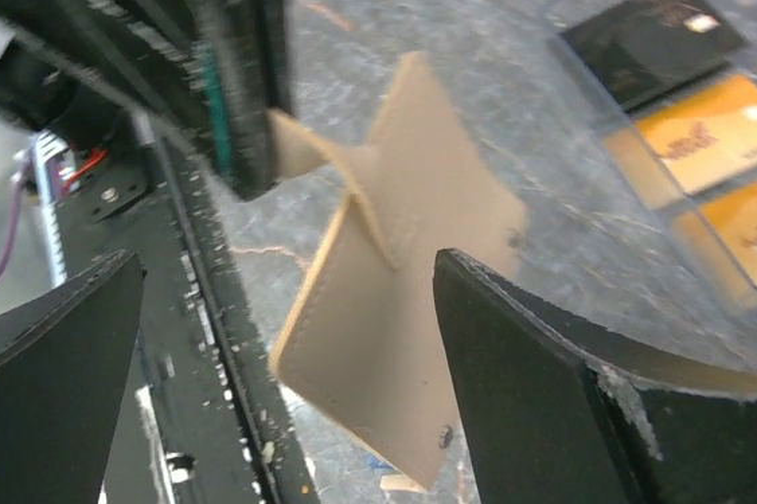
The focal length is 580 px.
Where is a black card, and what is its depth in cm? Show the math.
Location: (658, 40)
Endpoints: (594, 75), (716, 10)
Apparent span = sqrt((716 - 594)^2 + (75 - 10)^2) = 138 px
Physical span ≈ 7.7 cm
Depth = focal length * physical span / apparent span = 580 * 7.7 / 138 = 32.4 cm
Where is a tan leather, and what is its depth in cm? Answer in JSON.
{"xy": [424, 204], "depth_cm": 16.8}
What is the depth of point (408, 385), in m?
0.159
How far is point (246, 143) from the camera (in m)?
0.129
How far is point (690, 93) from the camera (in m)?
0.350
